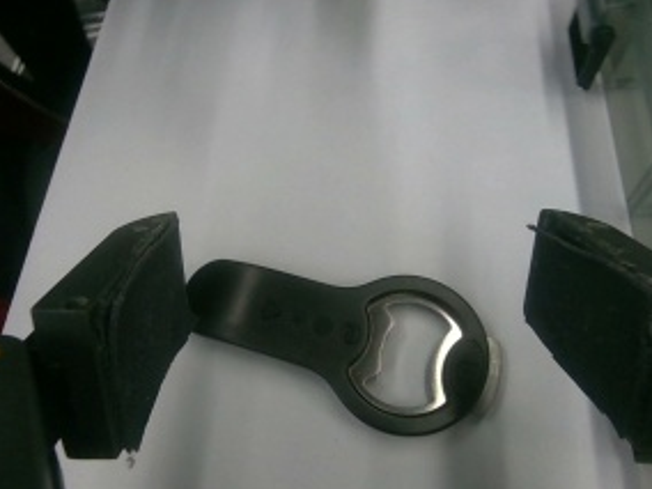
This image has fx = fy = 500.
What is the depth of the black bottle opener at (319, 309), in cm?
14.7
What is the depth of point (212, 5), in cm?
22.7
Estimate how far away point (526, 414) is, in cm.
13.7
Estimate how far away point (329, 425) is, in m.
0.145
